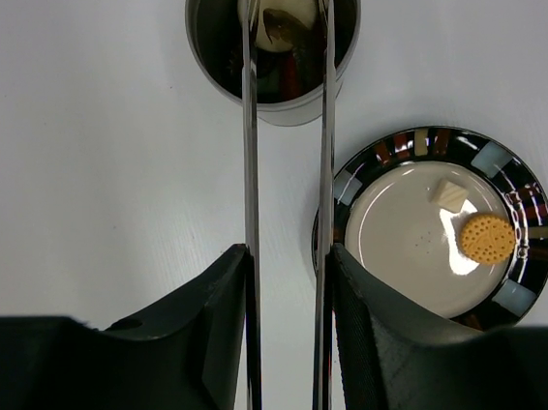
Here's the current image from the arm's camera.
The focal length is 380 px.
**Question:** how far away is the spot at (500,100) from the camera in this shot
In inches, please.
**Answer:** It's about 14 inches away.

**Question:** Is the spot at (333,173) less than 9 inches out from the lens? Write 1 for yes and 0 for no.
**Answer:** 0

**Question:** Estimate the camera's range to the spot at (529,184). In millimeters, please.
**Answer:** Roughly 336 millimeters from the viewpoint.

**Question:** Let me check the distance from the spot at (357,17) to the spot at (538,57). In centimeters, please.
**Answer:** Straight line: 24 centimeters.

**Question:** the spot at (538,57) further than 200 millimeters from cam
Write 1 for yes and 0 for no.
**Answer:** 1

